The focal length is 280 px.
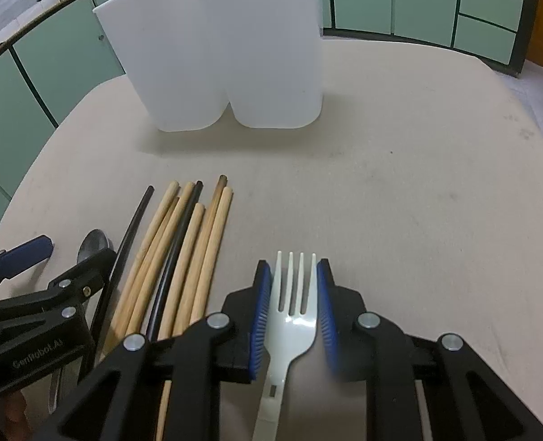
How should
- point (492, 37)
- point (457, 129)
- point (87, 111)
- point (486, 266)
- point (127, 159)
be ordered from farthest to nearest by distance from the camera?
1. point (492, 37)
2. point (87, 111)
3. point (127, 159)
4. point (457, 129)
5. point (486, 266)

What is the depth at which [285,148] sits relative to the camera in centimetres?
17.6

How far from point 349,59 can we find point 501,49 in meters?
1.56

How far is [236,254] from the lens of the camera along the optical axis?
14.1 cm

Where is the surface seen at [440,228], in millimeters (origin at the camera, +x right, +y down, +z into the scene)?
(88, 6, 125)

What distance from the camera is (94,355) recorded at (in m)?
0.12

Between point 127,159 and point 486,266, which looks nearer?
point 486,266

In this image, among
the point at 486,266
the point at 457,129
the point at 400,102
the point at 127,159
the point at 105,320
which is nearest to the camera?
the point at 486,266

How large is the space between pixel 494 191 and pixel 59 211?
0.33 metres

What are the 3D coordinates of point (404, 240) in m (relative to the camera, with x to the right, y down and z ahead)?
(0.066, 0.011, 0.127)

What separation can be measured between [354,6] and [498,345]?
172.9 cm

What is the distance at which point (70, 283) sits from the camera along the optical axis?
0.10m

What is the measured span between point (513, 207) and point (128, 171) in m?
0.27

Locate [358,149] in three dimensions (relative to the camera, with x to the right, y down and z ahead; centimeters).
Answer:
(5.5, -4.5, 16.5)

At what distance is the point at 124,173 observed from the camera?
0.648 ft

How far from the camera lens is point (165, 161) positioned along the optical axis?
19.3 cm

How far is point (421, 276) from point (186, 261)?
11.9cm

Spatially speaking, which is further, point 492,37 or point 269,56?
point 492,37

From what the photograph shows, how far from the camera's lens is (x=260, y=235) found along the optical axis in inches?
5.68

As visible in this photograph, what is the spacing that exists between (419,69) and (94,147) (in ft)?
1.09

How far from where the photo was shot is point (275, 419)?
0.09m

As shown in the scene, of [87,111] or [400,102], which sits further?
[87,111]

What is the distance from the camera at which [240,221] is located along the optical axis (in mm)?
152
